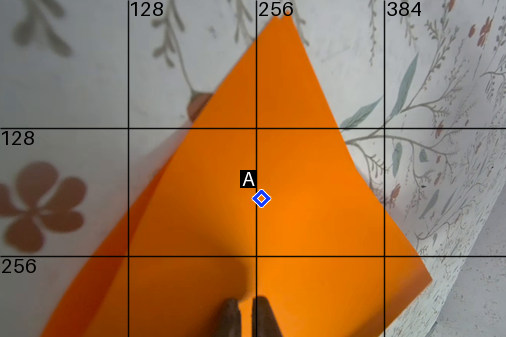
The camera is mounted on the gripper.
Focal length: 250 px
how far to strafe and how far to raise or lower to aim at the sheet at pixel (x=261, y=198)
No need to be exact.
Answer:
Right 5mm, then up 41mm.
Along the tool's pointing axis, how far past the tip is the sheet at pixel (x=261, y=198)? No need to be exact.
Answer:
Approximately 10mm.
